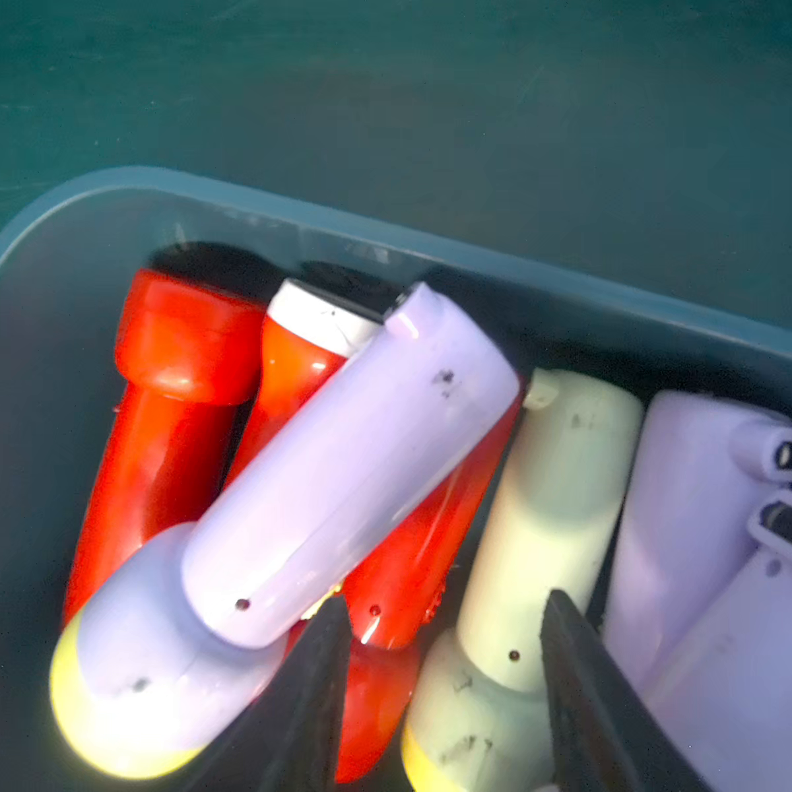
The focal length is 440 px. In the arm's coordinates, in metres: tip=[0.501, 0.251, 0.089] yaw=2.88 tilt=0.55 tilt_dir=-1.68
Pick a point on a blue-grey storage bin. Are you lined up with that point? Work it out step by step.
Blue-grey storage bin: pixel (17, 422)
Where the gripper would land: (460, 558)
Offset right in the image ≈ -0.126 m
Offset up in the image ≈ 0.042 m
Image right, in the arm's axes = (cos(yaw), sin(yaw)) = (cos(2.88), sin(2.88)) = (-0.966, 0.259)
Image up, in the arm's axes = (-sin(yaw), cos(yaw)) = (-0.259, -0.966)
Move = offset right · image right + offset up · image up = -0.126 · (-0.966, 0.259) + 0.042 · (-0.259, -0.966) = (0.111, -0.073) m
New position = tip + move = (0.501, 0.251) + (0.111, -0.073) = (0.612, 0.178) m
Distance to move = √(0.111² + (-0.073)²) = 0.133 m
Lined up (within 0.02 m)? 0.133 ≥ 0.02, so no
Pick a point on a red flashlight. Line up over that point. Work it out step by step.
Red flashlight: pixel (189, 336)
Where the gripper would land: (460, 558)
Offset right in the image ≈ -0.079 m
Offset up in the image ≈ 0.066 m
Image right, in the arm's axes = (cos(yaw), sin(yaw)) = (cos(2.88), sin(2.88)) = (-0.966, 0.259)
Image up, in the arm's axes = (-sin(yaw), cos(yaw)) = (-0.259, -0.966)
Move = offset right · image right + offset up · image up = -0.079 · (-0.966, 0.259) + 0.066 · (-0.259, -0.966) = (0.059, -0.084) m
New position = tip + move = (0.501, 0.251) + (0.059, -0.084) = (0.560, 0.167) m
Distance to move = √(0.059² + (-0.084)²) = 0.103 m
Lined up already (within 0.02 m)? 0.103 ≥ 0.02, so no
